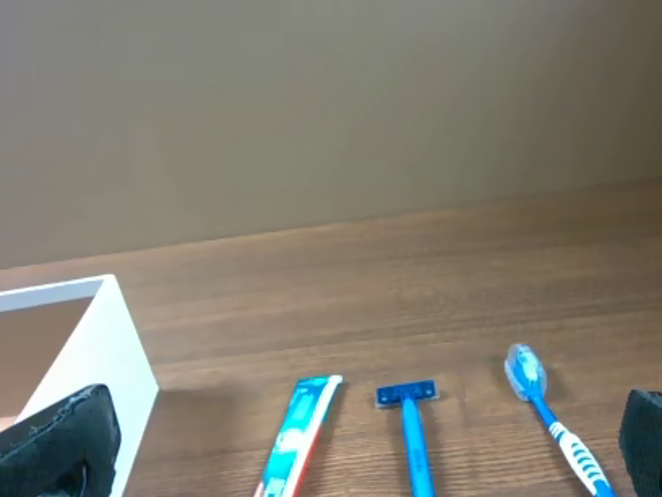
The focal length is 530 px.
Operator: Keeping the blue razor @ x=404, y=393 where it is, which way must the blue toothbrush @ x=526, y=374 be moved to reach it, right or left?
Robot: left
Operator: Which side of the toothpaste tube @ x=313, y=390 are the jaws on in the picture, left or right?
Robot: right
